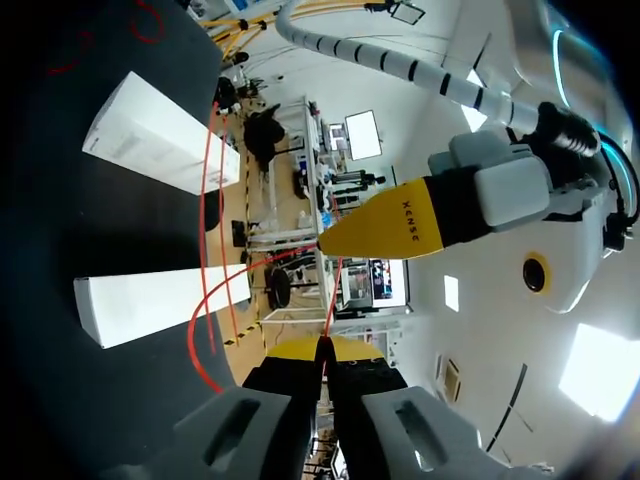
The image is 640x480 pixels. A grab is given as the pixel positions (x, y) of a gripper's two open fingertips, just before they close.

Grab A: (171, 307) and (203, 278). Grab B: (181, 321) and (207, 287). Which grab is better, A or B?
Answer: B

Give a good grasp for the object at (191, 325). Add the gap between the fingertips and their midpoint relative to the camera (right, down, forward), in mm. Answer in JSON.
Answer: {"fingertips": [[183, 286], [202, 329]], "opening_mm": 58, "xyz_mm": [-149, 73, 196]}

